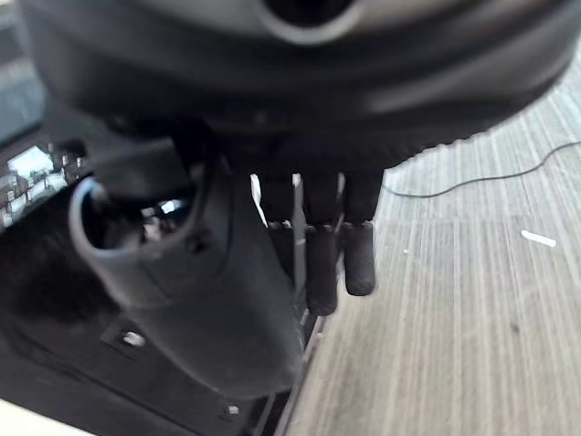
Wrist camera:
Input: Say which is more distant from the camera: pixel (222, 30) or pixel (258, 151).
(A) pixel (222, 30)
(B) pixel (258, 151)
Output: B
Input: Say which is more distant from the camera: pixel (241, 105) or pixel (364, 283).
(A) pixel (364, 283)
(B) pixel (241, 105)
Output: A
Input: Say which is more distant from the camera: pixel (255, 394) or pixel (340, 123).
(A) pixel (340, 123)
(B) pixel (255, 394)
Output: B
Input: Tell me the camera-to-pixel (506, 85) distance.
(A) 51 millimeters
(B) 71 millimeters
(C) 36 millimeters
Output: A
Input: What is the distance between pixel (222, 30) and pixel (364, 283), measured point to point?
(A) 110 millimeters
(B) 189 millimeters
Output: A
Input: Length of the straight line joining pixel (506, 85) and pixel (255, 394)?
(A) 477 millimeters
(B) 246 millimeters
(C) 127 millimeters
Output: C
